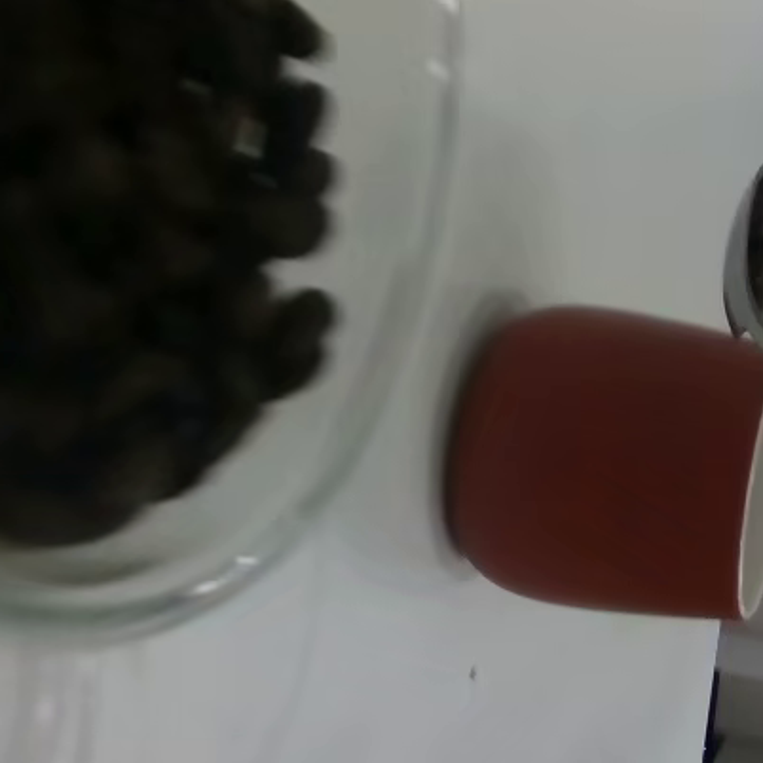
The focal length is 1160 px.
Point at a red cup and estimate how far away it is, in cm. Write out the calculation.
Location: (621, 448)
Opposite edges: (594, 607), (643, 317)
Size in pixels = sqrt((643 - 594)^2 + (607 - 317)^2) = 294 px
Physical size: about 8.4 cm
Distance = focal length * physical size / size in pixels = 1160 * 8.4 / 294 = 33.1 cm
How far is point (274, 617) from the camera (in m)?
0.266
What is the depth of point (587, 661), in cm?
52.6
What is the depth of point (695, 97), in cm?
55.6
